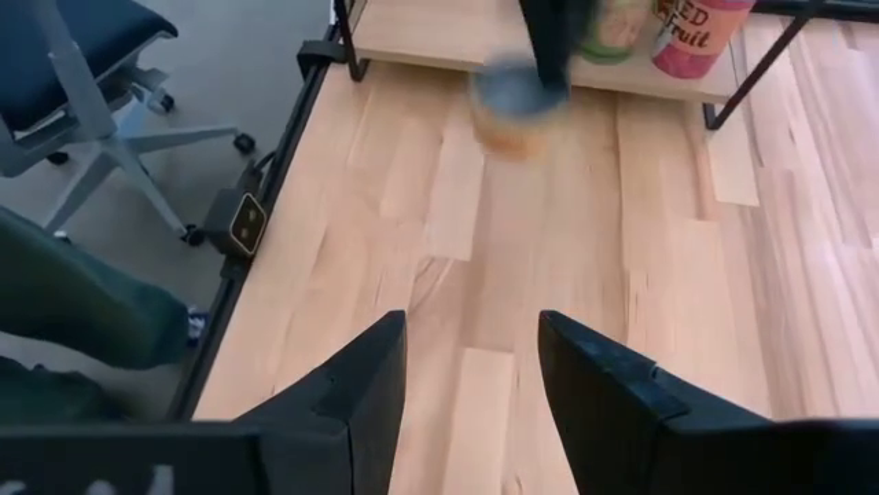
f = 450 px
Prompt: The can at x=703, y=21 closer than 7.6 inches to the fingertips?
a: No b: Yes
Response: a: No

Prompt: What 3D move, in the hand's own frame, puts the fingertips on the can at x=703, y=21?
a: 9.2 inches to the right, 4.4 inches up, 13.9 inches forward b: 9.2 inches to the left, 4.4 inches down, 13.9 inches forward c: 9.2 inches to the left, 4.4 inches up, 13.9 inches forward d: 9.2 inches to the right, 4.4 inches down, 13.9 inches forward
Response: a: 9.2 inches to the right, 4.4 inches up, 13.9 inches forward

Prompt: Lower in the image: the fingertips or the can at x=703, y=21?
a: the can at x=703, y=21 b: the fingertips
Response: b: the fingertips

